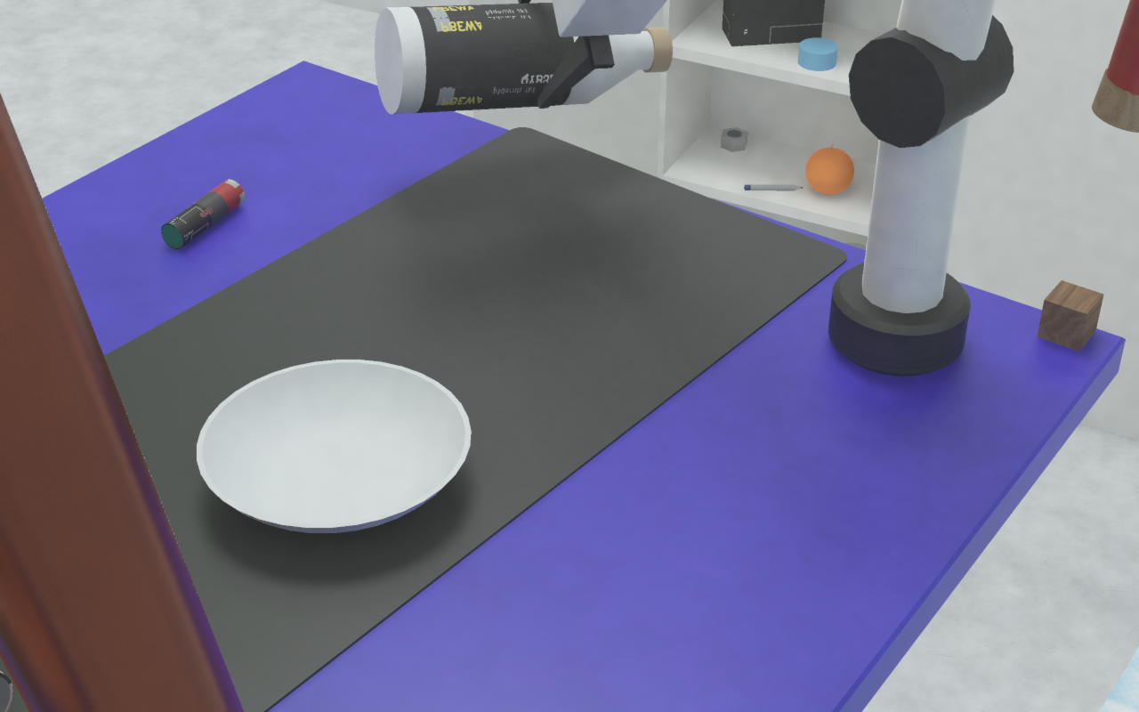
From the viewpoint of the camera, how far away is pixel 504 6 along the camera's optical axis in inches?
44.03

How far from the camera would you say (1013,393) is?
38.42 inches

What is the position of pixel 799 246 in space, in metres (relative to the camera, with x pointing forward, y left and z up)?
(1.102, -0.147, 0.070)

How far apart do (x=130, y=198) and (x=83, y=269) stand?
8.9cm

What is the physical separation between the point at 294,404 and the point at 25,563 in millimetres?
535

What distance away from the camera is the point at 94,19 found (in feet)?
11.866

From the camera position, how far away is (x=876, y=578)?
2.790 feet

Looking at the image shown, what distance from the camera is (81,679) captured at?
17.10 inches

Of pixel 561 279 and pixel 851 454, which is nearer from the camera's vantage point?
pixel 851 454

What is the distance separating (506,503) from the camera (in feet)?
2.931

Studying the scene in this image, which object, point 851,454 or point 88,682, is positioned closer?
point 88,682

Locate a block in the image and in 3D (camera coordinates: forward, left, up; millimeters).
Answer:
(1070, 315), at (1002, -291, 24)

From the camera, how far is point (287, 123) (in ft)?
4.075

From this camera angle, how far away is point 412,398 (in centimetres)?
93.8

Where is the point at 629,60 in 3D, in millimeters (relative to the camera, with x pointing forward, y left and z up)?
(1147, -40, 196)

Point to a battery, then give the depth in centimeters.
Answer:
(202, 214), 110.6 centimeters

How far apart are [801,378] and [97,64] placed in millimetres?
2743

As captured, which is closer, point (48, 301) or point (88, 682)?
point (48, 301)

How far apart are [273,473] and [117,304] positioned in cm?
20.7
